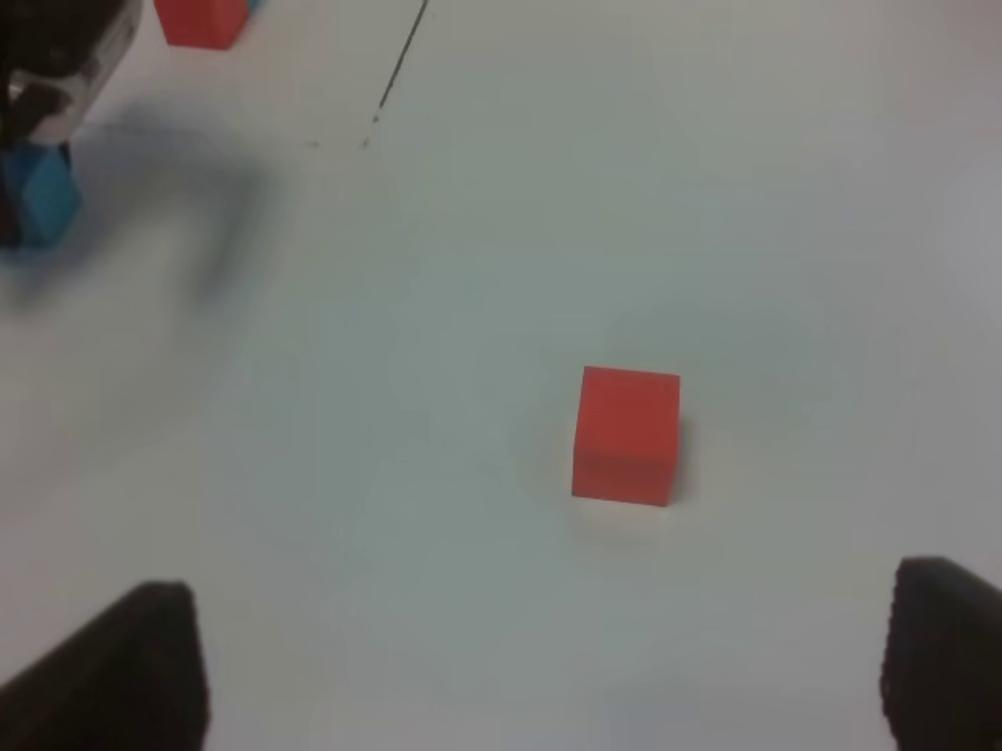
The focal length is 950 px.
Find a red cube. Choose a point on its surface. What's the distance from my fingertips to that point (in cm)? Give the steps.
Where the fingertips would meet: at (524, 614), depth ≈ 12.0 cm
Red cube: at (627, 434), depth ≈ 37.3 cm
Ahead = object depth − fingertip depth = 37.3 − 12.0 = 25.3 cm
Right of the fingertips ≈ 4.6 cm
Down from the fingertips ≈ -0.7 cm
Distance = √(ahead² + right² + down²) = √(25.3² + 4.6² + (-0.7)²) = 25.7 cm
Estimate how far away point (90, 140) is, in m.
0.556
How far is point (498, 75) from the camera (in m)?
0.593
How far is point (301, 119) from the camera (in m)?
0.568
